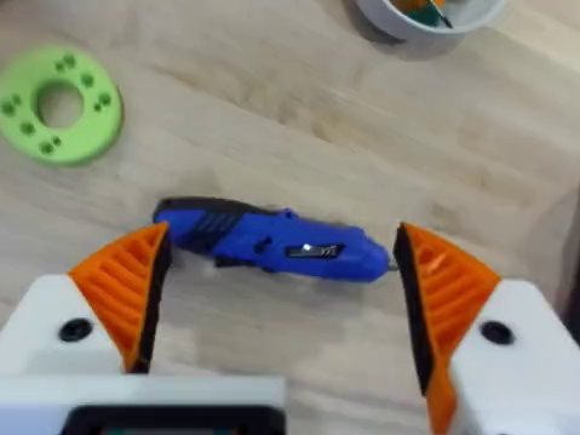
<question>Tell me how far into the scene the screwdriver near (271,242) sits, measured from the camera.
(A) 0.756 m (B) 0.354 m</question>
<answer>(B) 0.354 m</answer>
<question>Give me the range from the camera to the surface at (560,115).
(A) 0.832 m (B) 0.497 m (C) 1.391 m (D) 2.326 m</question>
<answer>(B) 0.497 m</answer>
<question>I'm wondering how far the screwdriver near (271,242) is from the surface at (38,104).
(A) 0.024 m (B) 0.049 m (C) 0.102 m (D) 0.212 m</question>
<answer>(D) 0.212 m</answer>
